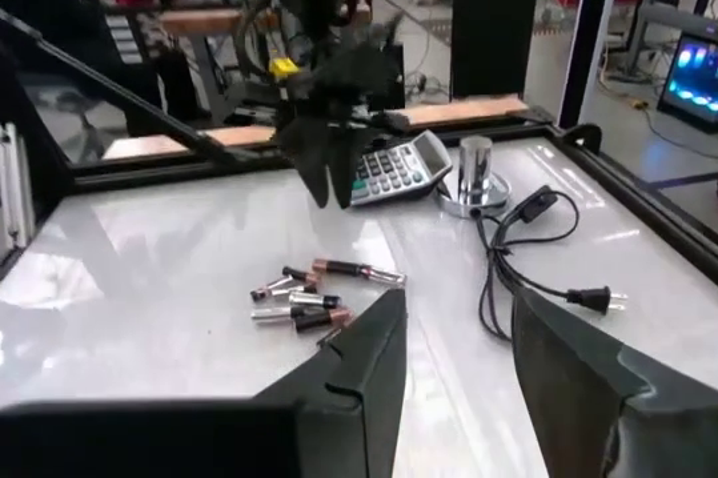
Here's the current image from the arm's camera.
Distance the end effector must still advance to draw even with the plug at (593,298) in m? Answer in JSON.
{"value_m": 0.254}
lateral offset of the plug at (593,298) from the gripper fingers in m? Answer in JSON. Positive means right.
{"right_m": 0.142}
